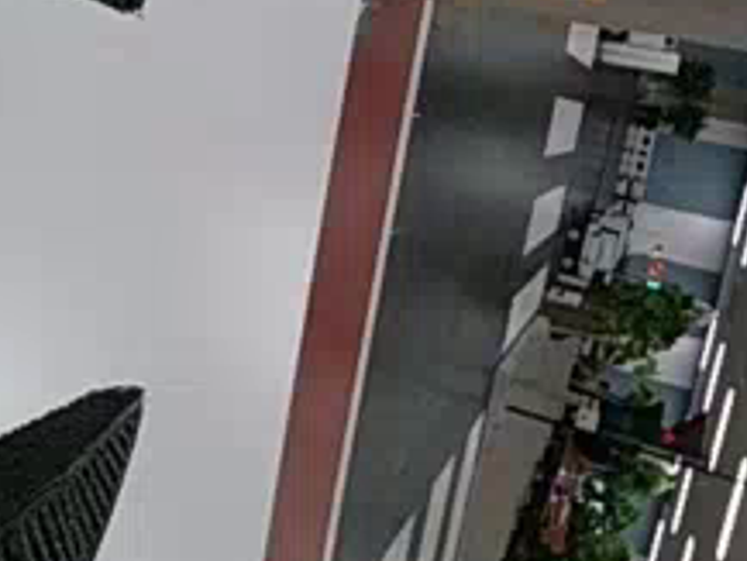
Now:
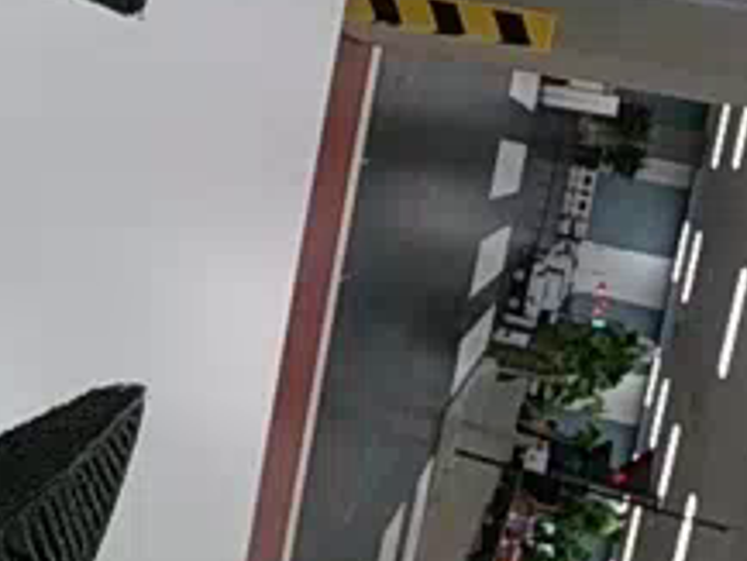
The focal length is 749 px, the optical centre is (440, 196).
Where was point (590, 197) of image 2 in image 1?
[648, 158]
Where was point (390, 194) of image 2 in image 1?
[443, 151]
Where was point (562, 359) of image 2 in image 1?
[616, 320]
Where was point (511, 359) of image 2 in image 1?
[564, 318]
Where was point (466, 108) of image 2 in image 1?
[520, 64]
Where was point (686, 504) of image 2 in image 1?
[739, 466]
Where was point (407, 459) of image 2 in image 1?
[458, 412]
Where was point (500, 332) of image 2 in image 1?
[554, 291]
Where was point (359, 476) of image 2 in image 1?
[410, 427]
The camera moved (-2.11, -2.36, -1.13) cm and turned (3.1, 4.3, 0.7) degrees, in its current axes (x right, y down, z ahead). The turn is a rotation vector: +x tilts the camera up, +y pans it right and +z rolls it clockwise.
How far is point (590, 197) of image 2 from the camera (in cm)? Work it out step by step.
Match in image 1: (648, 158)
Lens distortion: small
Corrected for the turn = (648, 158) rotated by (-3.1, -4.3, -0.7) degrees = (588, 197)
Parallax in x = 588 − 590 = -2 px, too small to triangulate
Estimated depth ≈ 1382.0 cm
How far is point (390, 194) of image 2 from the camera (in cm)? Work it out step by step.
Match in image 1: (443, 151)
Lens distortion: small
Corrected for the turn = (443, 151) rotated by (-3.1, -4.3, -0.7) degrees = (386, 192)
Parallax in x = 386 − 390 = -4 px, too small to triangulate
Estimated depth ≈ 392.2 cm
